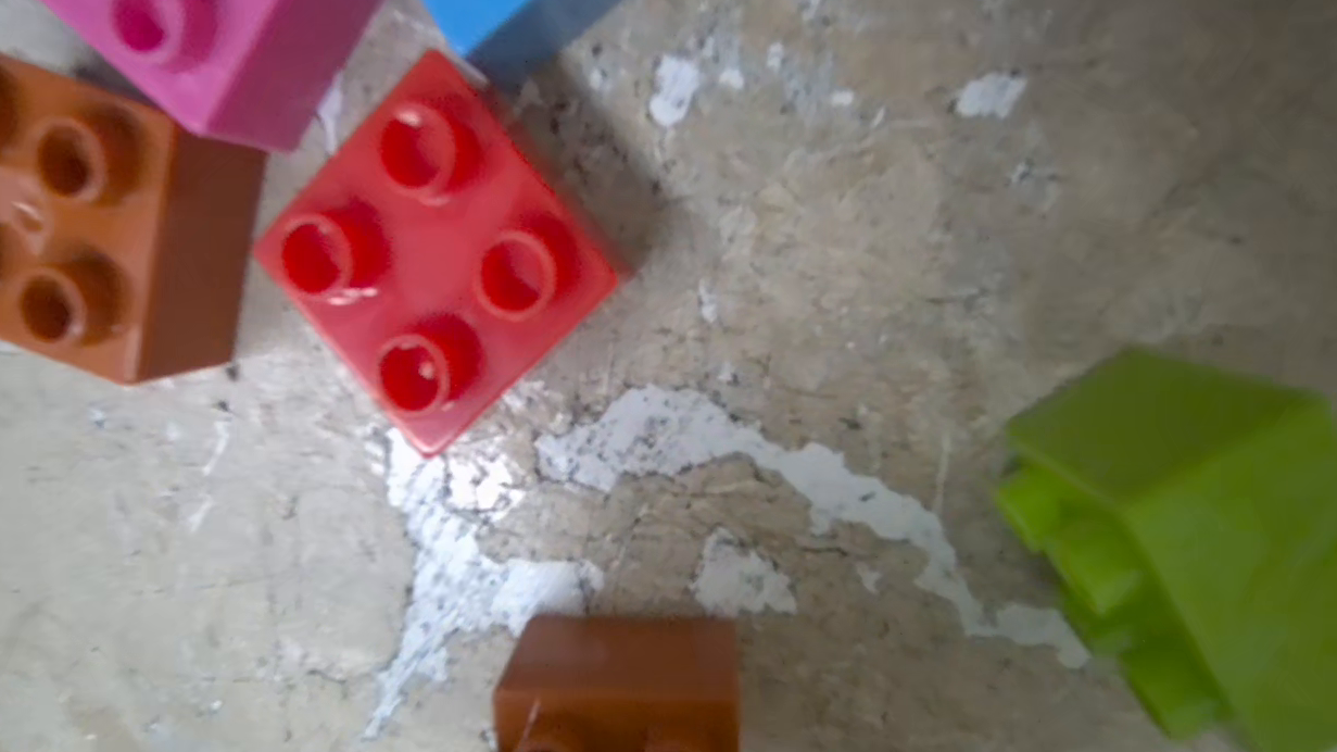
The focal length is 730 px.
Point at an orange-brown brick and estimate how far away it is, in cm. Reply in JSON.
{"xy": [74, 243], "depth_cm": 8.9}
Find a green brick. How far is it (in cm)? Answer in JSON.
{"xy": [1188, 492], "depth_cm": 6.8}
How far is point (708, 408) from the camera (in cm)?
10.4
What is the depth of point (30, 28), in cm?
10.4
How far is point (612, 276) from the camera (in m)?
0.083
